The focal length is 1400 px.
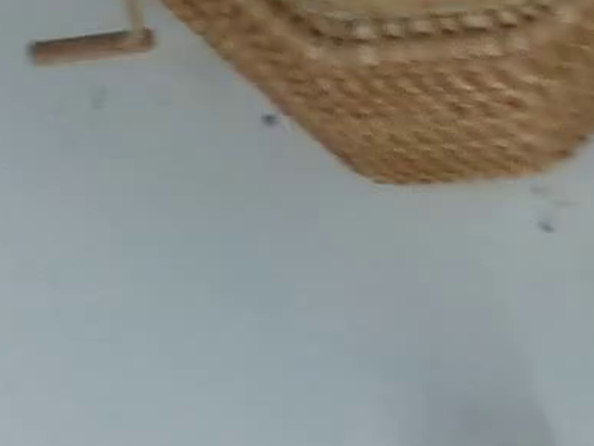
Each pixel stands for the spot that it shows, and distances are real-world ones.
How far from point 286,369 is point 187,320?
3.8 cm

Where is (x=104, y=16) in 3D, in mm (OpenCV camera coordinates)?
(-68, -74, 511)

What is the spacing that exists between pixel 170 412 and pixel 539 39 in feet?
0.637

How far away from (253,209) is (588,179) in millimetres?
113

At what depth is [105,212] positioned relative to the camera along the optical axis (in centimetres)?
49.0

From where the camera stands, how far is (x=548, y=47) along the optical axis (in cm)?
34.3

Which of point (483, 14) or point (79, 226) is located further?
point (79, 226)

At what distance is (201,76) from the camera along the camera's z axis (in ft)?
1.627

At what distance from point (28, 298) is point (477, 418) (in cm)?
15.9

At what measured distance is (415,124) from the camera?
38.6 cm

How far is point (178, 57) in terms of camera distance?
50.0cm

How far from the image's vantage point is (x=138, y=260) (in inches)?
19.00

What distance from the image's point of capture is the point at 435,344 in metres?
0.450

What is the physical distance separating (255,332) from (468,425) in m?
0.077

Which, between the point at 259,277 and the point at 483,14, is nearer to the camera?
the point at 483,14

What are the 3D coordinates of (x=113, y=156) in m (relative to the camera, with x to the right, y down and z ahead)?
(-0.063, -0.023, 0.495)

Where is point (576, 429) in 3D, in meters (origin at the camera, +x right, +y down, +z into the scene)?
(0.087, 0.065, 0.433)

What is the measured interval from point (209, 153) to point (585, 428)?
159mm

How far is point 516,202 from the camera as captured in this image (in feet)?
1.499

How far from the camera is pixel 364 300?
460mm

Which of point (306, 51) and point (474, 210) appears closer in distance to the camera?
point (306, 51)
